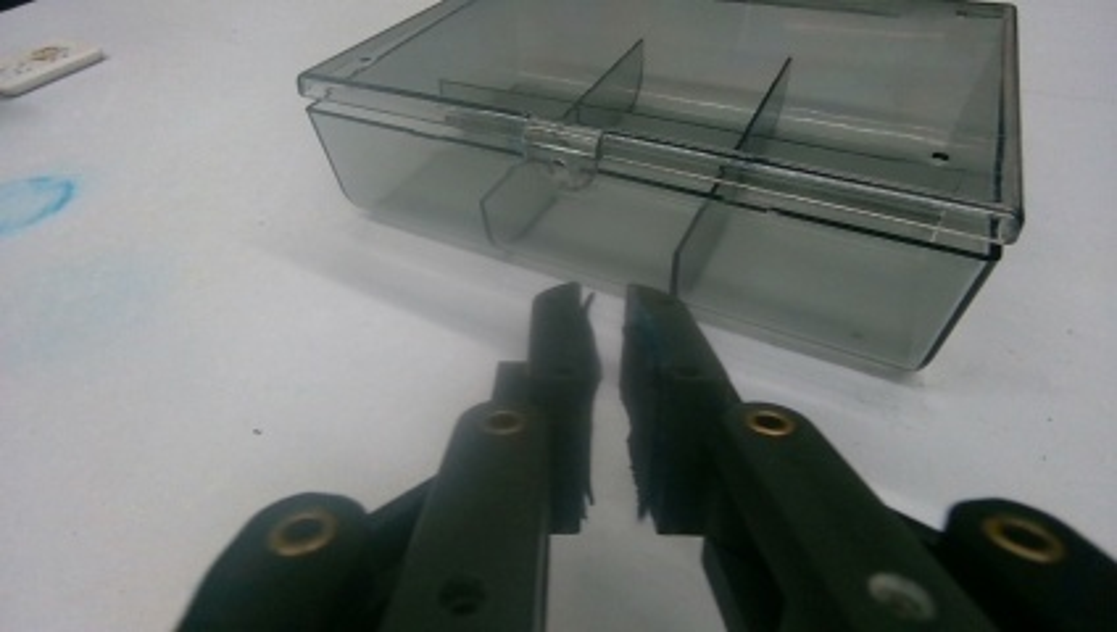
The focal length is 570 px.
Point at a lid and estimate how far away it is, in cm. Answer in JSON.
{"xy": [707, 111], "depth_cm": 24.0}
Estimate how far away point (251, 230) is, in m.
0.21
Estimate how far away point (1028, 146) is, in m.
0.21
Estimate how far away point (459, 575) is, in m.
0.05
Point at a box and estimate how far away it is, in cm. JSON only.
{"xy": [625, 111], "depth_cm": 24.3}
